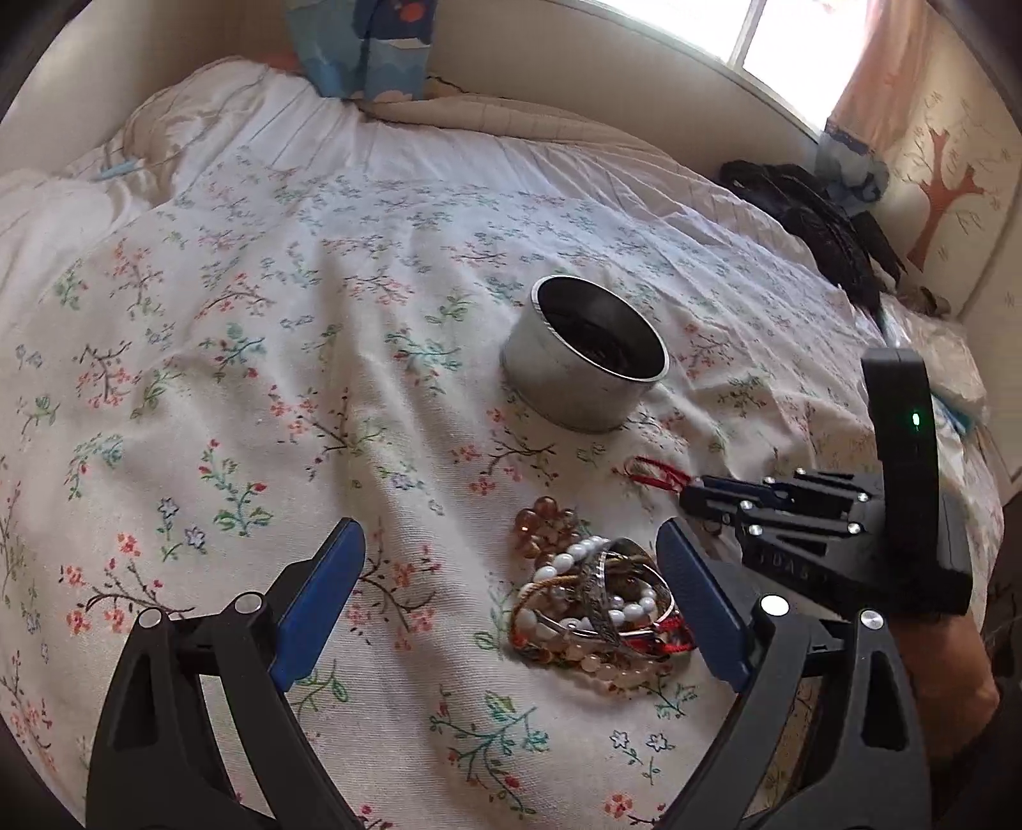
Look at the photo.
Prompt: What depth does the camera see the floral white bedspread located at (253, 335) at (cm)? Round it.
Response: 20 cm

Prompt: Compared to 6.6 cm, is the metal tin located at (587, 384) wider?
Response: yes

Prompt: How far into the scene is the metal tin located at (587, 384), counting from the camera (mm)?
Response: 211 mm

